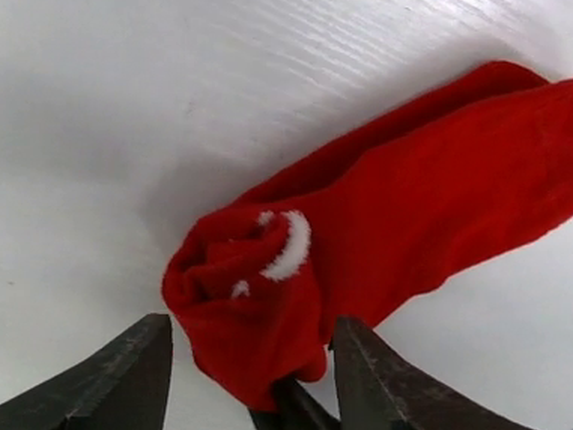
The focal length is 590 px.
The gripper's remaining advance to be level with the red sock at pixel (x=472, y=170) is 7 cm.
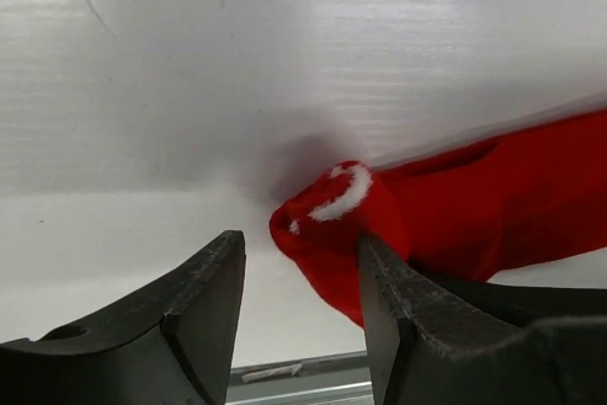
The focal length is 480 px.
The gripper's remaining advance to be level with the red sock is 4 cm.
